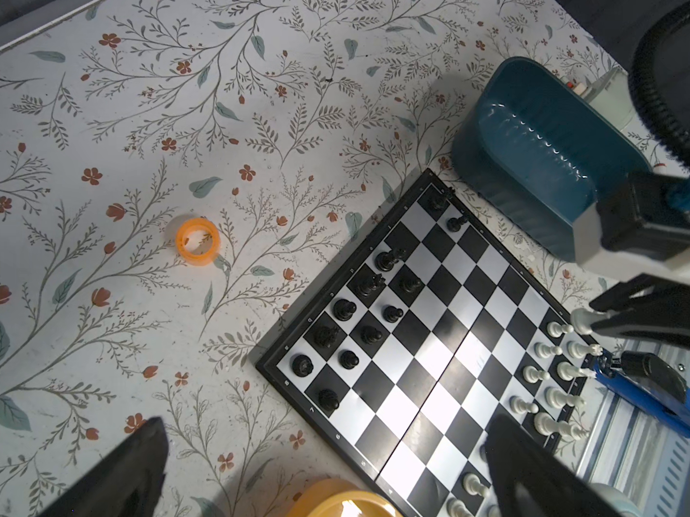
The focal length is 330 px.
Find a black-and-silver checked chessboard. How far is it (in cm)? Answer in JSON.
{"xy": [437, 378], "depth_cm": 32.4}
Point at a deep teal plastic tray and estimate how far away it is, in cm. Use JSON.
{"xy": [540, 155], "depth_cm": 45.2}
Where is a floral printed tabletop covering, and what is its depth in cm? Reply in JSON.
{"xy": [250, 94], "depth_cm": 36.9}
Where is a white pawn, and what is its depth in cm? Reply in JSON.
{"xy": [569, 372], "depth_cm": 34.9}
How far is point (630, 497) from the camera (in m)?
0.362
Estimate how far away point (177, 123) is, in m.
0.340
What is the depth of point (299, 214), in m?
0.348
